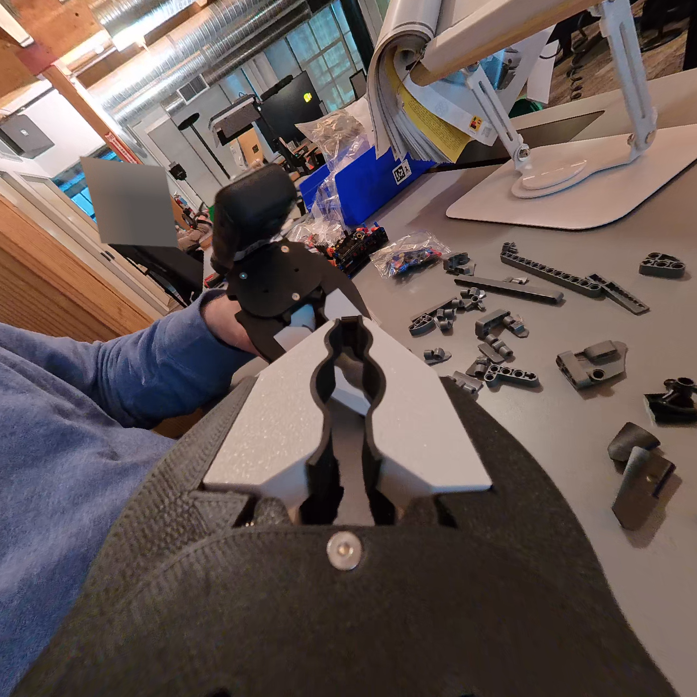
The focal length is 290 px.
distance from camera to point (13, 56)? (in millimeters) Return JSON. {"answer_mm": 3274}
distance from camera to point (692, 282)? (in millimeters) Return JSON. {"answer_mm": 190}
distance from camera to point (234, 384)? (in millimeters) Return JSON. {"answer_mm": 403}
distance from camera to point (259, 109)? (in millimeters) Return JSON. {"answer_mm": 1672}
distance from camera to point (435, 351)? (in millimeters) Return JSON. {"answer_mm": 252}
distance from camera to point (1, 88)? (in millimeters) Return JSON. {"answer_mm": 3326}
